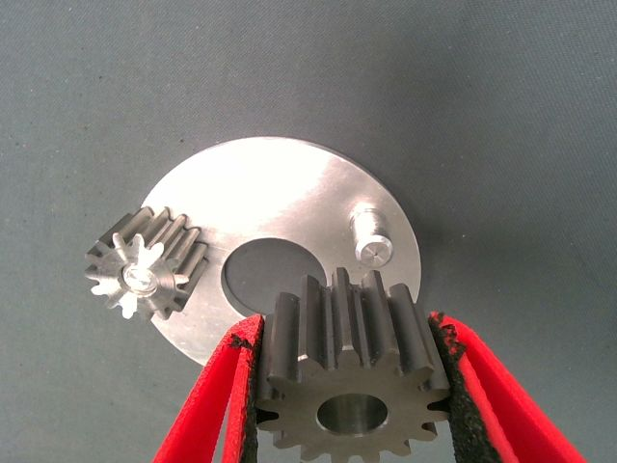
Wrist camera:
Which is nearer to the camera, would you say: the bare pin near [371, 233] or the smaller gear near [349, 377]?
the smaller gear
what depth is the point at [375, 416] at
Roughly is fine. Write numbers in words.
eighty-three millimetres
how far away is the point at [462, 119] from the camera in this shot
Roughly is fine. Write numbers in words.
one hundred forty-eight millimetres
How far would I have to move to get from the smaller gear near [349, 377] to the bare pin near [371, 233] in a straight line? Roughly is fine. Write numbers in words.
seventy-five millimetres
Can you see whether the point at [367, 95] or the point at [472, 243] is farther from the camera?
the point at [472, 243]
